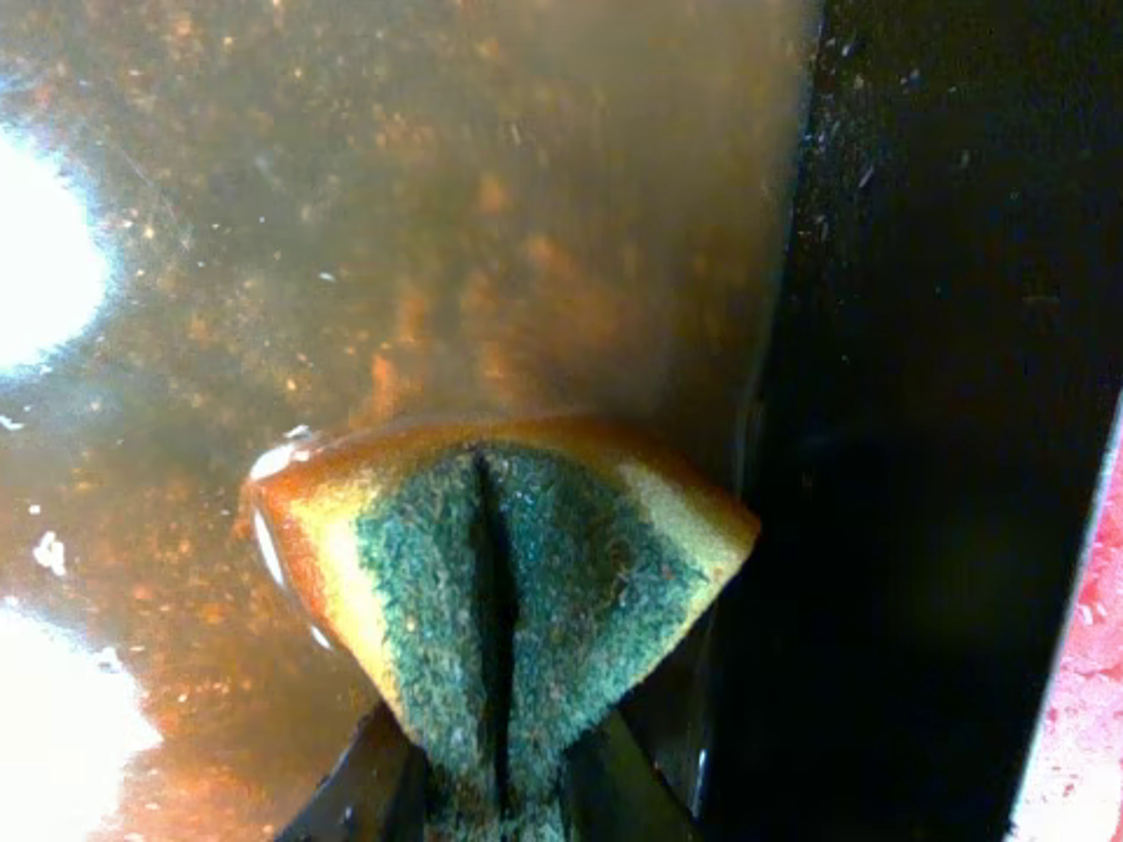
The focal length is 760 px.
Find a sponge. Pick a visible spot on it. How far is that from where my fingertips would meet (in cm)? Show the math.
Where the fingertips would meet: at (494, 691), depth ≈ 9.5 cm
Sponge: at (511, 553), depth ≈ 7.6 cm
Ahead = object depth - fingertip depth = 7.6 - 9.5 = -1.9 cm
Right of the fingertips ≈ 0.2 cm
Down from the fingertips ≈ -2.1 cm
Distance = √(ahead² + right² + down²) = √((-1.9)² + 0.2² + (-2.1)²) = 2.8 cm
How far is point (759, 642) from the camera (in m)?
0.089
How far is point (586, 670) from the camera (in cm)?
7.2
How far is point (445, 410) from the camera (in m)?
0.087
